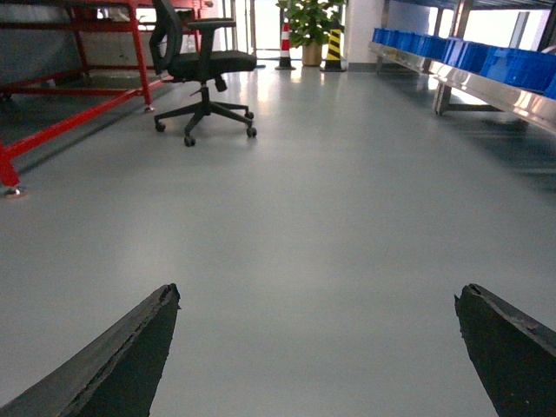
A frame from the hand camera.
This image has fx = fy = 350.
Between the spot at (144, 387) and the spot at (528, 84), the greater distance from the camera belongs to the spot at (528, 84).
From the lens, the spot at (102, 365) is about 7 cm away.
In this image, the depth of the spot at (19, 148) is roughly 149 cm.
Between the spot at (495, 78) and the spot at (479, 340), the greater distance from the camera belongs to the spot at (495, 78).
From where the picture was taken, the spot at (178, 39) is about 181 cm away.
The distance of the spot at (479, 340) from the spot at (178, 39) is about 207 cm.
